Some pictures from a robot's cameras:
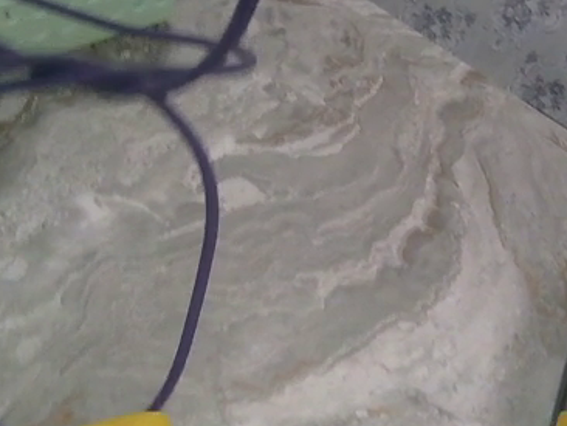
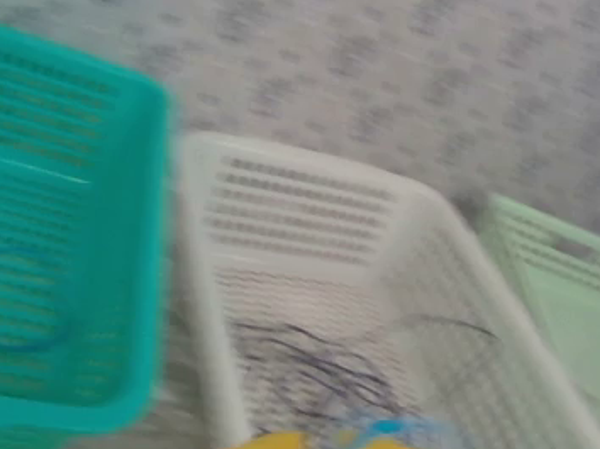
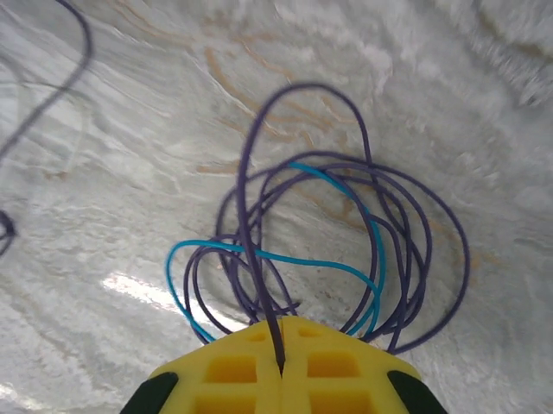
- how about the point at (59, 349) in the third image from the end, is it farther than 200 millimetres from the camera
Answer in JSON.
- {"answer": true}
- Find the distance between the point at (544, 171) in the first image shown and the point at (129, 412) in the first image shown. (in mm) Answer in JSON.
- {"answer_mm": 310}
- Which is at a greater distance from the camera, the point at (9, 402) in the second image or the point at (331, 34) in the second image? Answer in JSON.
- {"answer": "point at (331, 34) in the second image"}
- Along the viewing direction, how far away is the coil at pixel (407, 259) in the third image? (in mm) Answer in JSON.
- {"answer_mm": 131}
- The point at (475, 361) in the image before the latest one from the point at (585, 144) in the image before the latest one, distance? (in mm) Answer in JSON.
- {"answer_mm": 401}
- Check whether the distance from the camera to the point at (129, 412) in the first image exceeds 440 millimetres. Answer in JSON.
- {"answer": false}
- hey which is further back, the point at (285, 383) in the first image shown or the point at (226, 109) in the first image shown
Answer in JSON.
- {"answer": "point at (226, 109) in the first image shown"}
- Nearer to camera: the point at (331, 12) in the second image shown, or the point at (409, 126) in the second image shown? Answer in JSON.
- {"answer": "point at (331, 12) in the second image shown"}
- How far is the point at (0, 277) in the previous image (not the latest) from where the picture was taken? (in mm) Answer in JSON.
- {"answer_mm": 462}
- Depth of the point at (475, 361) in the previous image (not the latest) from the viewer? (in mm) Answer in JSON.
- {"answer_mm": 525}
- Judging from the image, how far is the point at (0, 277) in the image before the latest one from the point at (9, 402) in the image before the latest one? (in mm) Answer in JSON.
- {"answer_mm": 201}
